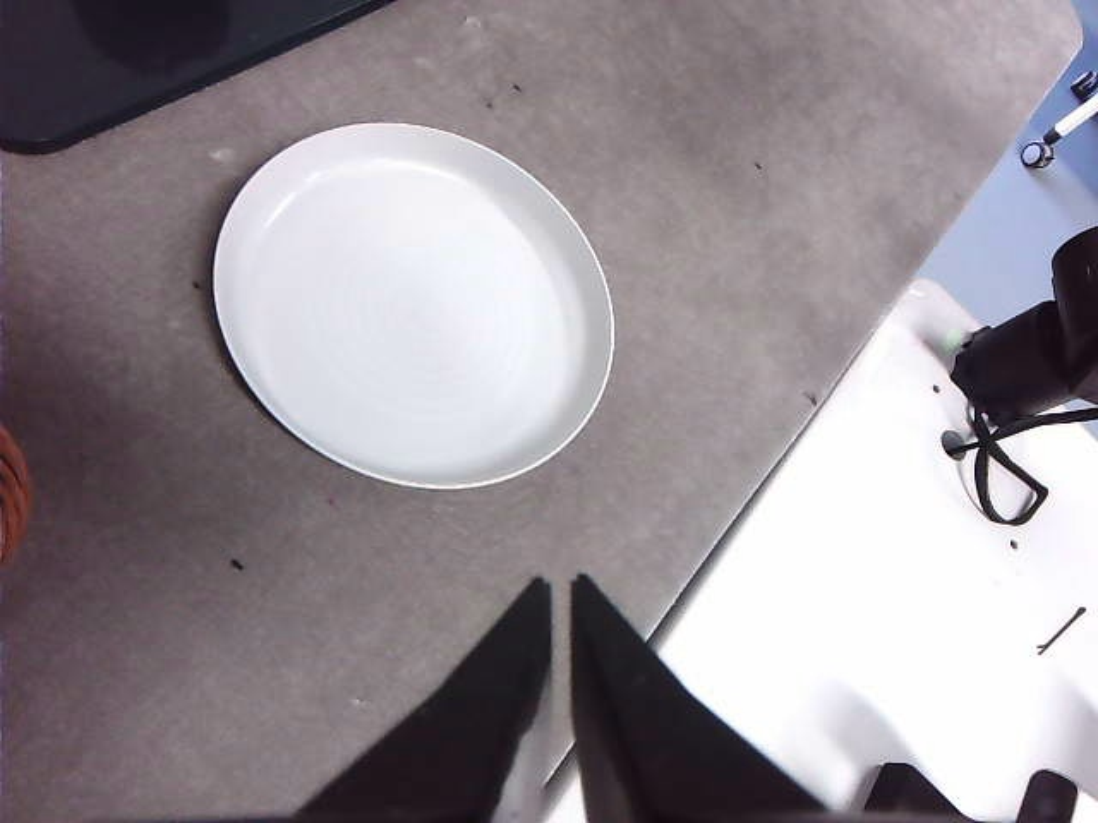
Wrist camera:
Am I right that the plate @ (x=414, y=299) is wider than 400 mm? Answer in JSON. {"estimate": false}
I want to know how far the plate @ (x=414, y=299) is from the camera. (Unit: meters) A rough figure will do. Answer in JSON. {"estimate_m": 0.38}
